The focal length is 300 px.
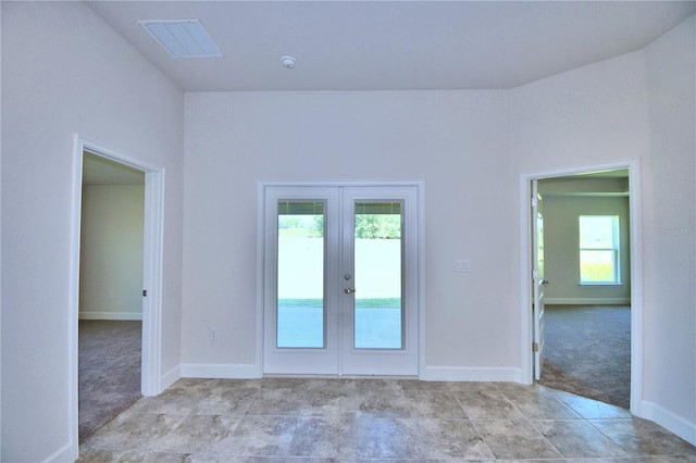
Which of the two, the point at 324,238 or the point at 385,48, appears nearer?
the point at 385,48

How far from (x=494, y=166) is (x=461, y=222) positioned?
69 cm

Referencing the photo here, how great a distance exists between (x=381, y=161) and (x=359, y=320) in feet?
5.72

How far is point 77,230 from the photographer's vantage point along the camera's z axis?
207cm

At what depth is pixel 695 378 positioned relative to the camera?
2.27m

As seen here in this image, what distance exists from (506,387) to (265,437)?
2348 millimetres

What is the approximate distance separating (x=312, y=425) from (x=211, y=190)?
8.20 feet

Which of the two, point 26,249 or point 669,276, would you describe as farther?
point 669,276

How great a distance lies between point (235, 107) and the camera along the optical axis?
334 centimetres

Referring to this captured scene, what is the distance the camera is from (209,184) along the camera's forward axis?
10.9 feet

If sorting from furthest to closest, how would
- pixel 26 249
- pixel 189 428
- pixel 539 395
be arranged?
1. pixel 539 395
2. pixel 189 428
3. pixel 26 249

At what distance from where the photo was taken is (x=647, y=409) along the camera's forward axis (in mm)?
2518

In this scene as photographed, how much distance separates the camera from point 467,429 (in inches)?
94.0

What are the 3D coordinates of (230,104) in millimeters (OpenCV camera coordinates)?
(-1297, -1393, 3348)

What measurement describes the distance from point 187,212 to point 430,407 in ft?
10.2

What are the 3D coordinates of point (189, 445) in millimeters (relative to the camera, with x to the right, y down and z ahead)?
(-1143, 1543, 2199)

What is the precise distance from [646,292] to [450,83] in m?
2.57

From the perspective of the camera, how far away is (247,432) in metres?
2.35

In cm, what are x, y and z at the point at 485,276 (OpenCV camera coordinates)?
(147, 48, 325)

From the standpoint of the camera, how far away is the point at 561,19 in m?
2.25

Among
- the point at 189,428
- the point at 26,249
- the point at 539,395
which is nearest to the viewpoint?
the point at 26,249

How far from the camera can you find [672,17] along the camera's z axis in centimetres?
224

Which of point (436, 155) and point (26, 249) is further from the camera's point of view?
point (436, 155)
